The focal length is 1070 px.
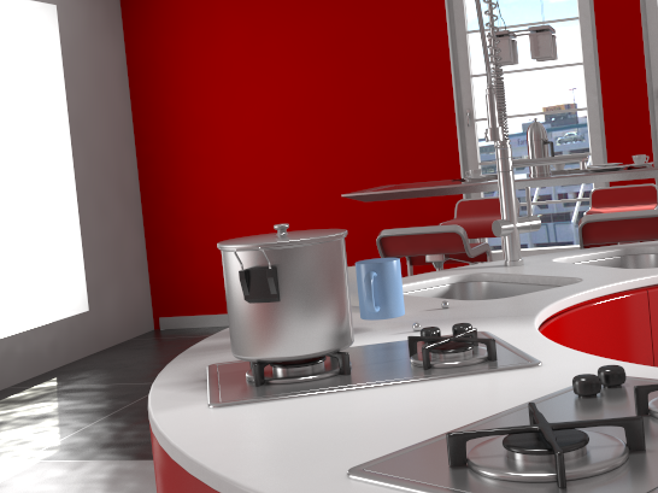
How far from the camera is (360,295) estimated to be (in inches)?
74.5

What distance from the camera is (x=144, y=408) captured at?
5.57 meters

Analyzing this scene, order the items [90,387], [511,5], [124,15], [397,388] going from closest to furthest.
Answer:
[397,388]
[90,387]
[511,5]
[124,15]

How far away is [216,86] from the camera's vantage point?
7929 mm

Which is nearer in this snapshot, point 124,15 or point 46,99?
point 46,99

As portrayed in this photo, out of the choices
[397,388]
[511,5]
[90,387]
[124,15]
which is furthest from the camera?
[124,15]

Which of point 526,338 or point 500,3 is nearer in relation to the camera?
point 526,338

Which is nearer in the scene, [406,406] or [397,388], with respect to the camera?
[406,406]

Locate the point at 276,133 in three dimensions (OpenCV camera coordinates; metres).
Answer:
(-0.38, -0.83, 7.83)

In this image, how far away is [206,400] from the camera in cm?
146

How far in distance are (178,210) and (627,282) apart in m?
6.21

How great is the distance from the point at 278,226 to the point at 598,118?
604 cm

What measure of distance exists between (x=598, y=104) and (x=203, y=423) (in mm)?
6305

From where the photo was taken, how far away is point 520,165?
2607 mm

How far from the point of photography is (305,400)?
1.40 metres

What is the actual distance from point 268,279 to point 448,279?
3.86 feet

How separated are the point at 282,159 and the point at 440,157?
1.18m

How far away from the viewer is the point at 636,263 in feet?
9.14

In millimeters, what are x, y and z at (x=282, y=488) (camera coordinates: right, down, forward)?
(-44, 231, 1036)

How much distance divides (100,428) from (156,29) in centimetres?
378

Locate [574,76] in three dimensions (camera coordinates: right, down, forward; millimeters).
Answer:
(1682, -1165, 7240)

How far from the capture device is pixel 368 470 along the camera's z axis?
3.44ft

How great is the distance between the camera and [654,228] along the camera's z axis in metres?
4.30
